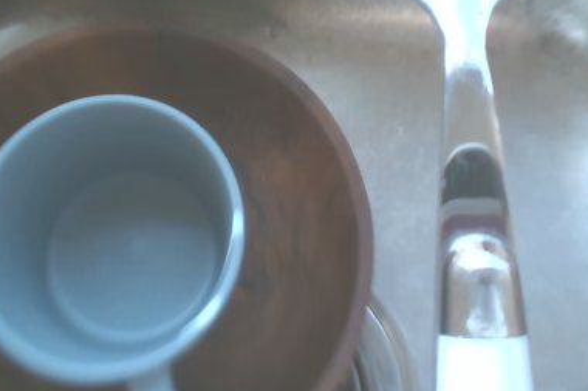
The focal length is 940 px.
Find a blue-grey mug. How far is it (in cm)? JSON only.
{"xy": [104, 221], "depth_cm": 35.8}
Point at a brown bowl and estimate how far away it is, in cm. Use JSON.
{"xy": [256, 384], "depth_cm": 35.1}
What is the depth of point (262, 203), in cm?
36.9
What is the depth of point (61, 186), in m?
0.345
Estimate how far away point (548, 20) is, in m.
0.406
